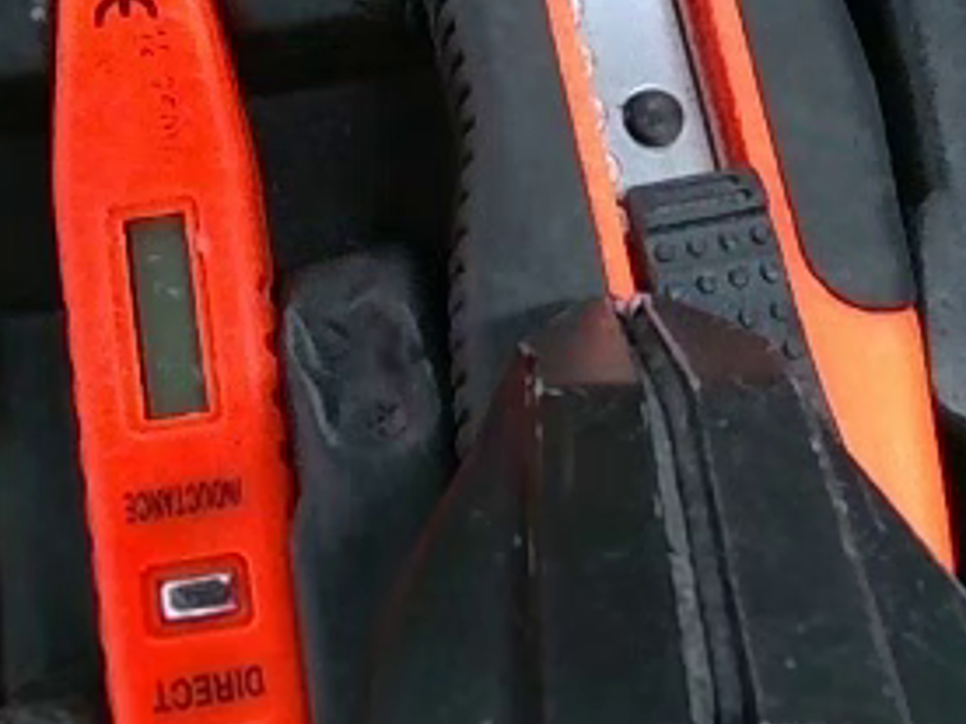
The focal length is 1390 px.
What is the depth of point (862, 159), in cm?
10.7
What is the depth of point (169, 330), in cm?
10.9
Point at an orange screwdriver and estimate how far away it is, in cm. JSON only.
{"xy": [155, 183], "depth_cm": 11.1}
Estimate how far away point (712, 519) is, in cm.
6.8
